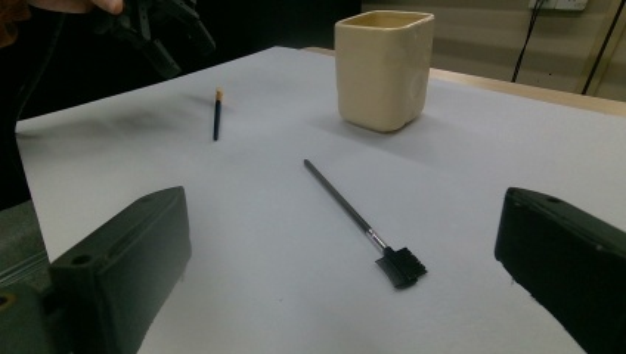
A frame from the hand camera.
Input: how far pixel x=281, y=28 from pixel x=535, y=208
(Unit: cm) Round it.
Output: ~111 cm
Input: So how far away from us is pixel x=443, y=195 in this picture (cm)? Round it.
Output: ~26 cm
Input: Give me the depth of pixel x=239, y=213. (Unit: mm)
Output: ~268 mm
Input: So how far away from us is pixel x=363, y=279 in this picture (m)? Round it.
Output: ~0.20 m
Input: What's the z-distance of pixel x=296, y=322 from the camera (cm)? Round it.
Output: ~18 cm
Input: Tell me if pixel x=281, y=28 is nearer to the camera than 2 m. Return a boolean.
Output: true
